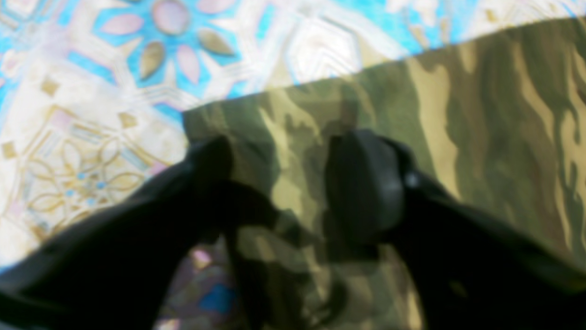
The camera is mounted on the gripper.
Distance of point (201, 88) from the lens? Report lengths in millimeters. Number only.
Answer:
105
Taking depth into account, what's the distance between point (20, 236) and point (89, 104)? Report lengths in millimeters. Number only.
Answer:
58
What depth does the camera see point (222, 46) at? Report lengths in millimeters. Number only.
Answer:
105
